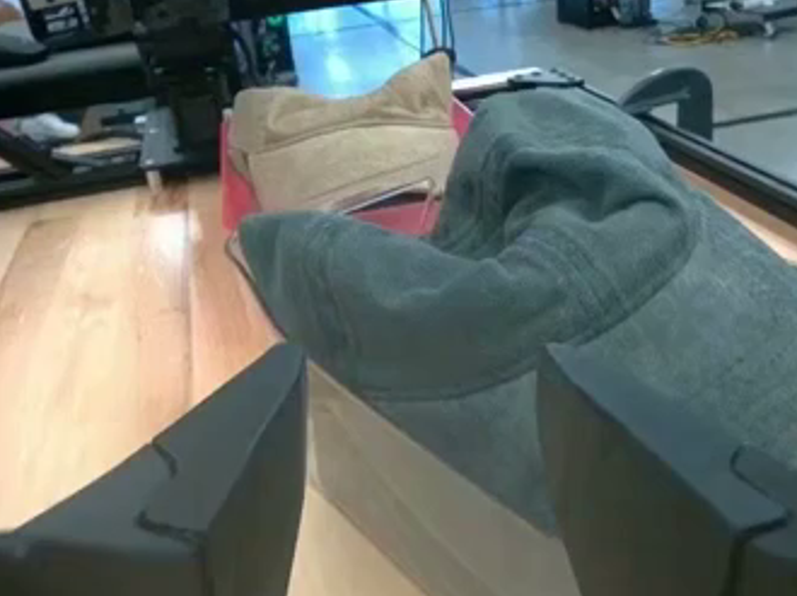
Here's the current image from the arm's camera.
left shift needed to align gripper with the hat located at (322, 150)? yes
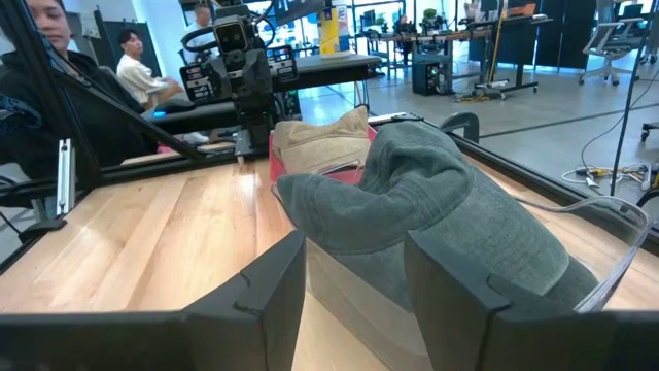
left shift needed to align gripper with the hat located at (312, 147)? yes
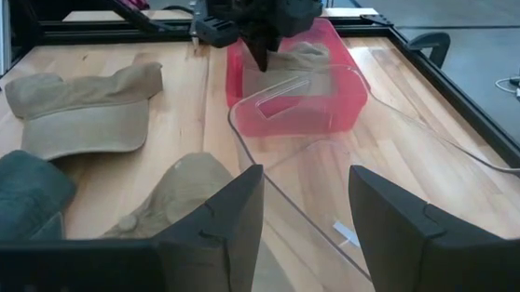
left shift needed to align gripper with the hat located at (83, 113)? yes
